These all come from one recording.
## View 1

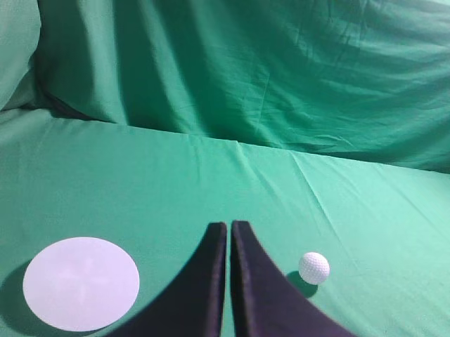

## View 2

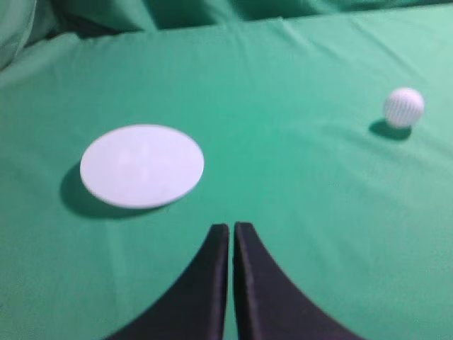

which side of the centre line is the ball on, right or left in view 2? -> right
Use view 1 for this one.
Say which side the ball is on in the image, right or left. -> right
